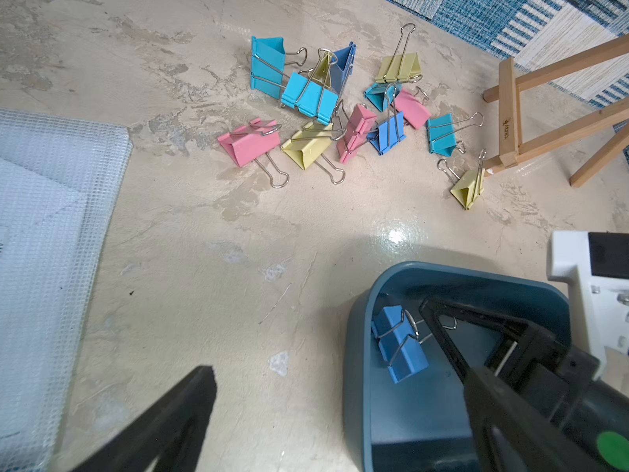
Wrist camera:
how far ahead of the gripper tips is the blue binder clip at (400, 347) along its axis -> 9.2 centimeters.
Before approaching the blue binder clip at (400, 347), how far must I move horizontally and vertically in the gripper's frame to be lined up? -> 4.7 centimeters right / 9.3 centimeters down.
